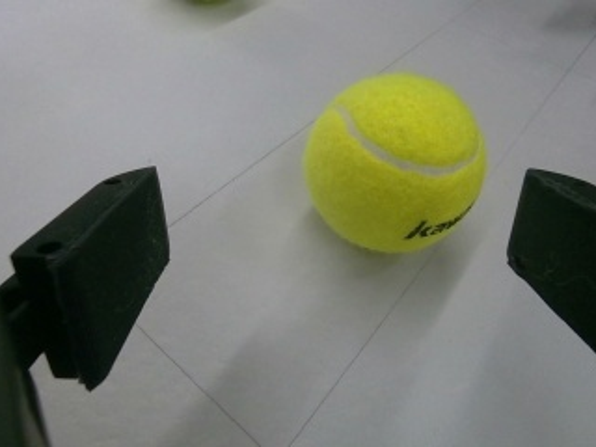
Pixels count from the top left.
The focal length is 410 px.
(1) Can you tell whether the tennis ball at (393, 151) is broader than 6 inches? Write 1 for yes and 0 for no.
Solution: 0
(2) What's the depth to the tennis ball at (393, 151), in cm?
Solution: Close to 12.5 centimeters.
